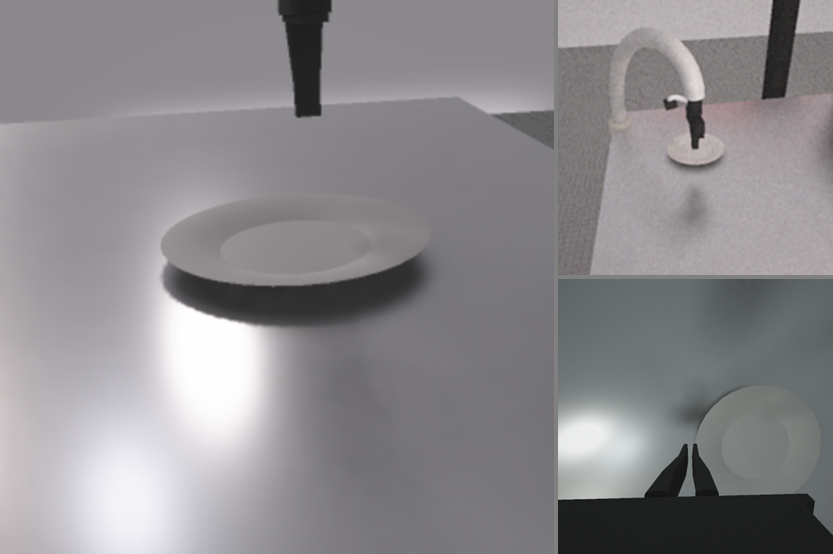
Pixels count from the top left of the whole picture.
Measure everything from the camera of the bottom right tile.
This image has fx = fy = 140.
[request] Depth reading at pixel (618, 300)? Answer in a sentence.
[reply] I'd estimate 0.199 meters.
[request] Give me the range from the camera to the plate at (759, 442). Tell me briefly.
[reply] About 0.224 meters from the camera.
[request] Distance between the plate at (759, 442) and pixel (778, 408) please
Tell me briefly.
[reply] Just about 0.060 meters.
[request] i need the depth for pixel (691, 389)
Tell me briefly.
[reply] About 0.217 meters from the camera.
[request] How far away from the viewer does pixel (804, 444) sit? Answer in a sentence.
[reply] Pixel (804, 444) sits about 0.217 meters away.
[request] Estimate the camera's range to pixel (577, 310). Answer in a sentence.
[reply] It's about 0.202 meters away.
[request] Depth estimate for pixel (778, 408), please. Tell me briefly.
[reply] 0.210 meters.
